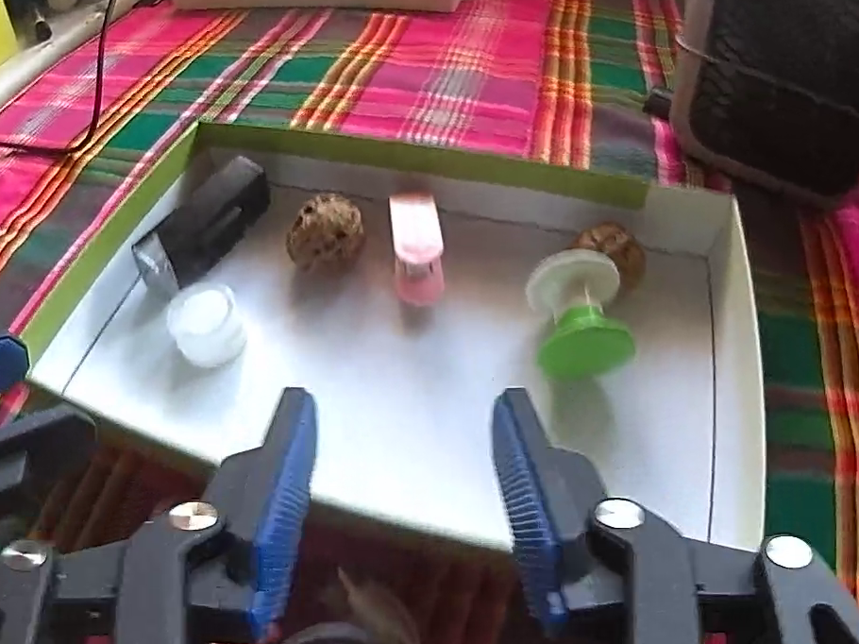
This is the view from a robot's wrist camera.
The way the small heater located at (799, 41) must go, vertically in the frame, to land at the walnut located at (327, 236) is down.
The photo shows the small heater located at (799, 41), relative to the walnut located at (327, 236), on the right.
